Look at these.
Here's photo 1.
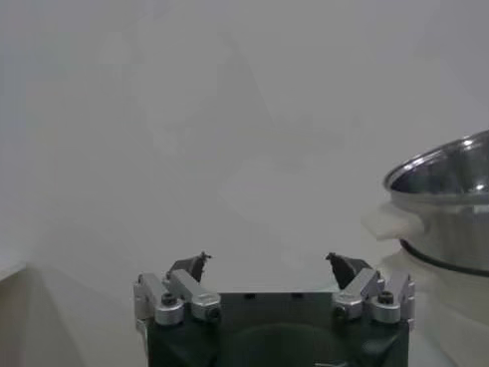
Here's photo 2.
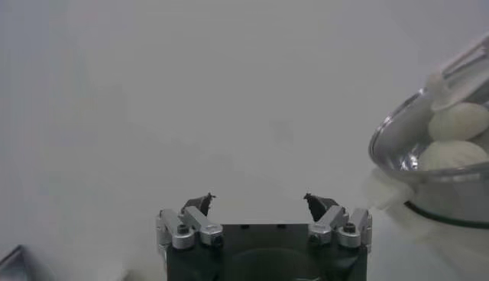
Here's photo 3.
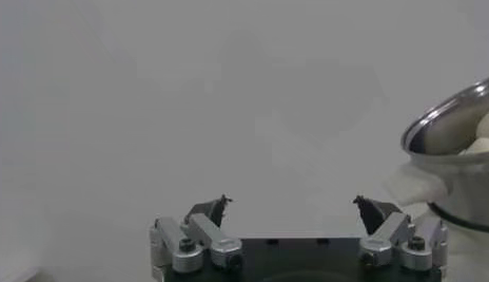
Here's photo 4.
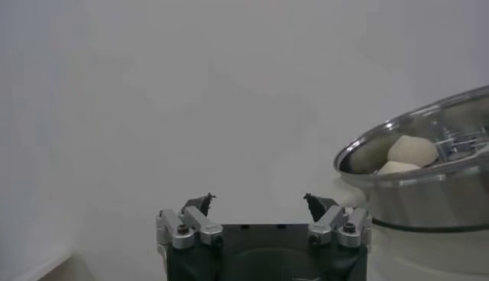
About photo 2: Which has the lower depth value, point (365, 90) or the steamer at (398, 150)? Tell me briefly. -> The steamer at (398, 150), it seems.
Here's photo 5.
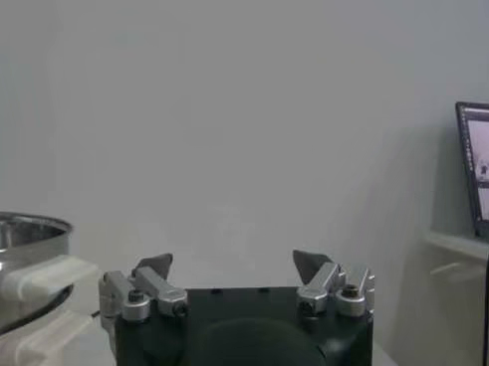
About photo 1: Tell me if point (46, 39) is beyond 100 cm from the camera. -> no
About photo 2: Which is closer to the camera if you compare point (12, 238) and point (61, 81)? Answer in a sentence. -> Point (61, 81) sits closer.
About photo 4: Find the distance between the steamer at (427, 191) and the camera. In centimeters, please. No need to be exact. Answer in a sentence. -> That's 25 cm.
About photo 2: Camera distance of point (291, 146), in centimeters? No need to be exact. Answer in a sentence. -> Its depth is about 56 cm.
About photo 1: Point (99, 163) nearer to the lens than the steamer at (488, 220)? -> no
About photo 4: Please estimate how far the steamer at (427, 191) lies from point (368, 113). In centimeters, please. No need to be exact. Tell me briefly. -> About 38 cm apart.
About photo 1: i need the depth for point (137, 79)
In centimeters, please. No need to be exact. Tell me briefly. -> Looks like 56 cm.
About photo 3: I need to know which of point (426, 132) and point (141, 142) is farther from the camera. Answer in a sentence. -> It would be point (141, 142).
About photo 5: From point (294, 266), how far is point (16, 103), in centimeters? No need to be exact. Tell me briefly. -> 60 cm or so.
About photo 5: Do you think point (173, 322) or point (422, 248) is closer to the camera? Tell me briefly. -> point (173, 322)
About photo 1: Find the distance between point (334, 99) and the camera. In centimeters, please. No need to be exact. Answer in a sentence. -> I'd say 56 cm.
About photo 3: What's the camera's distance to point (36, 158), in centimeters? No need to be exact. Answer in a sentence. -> I'd say 61 cm.
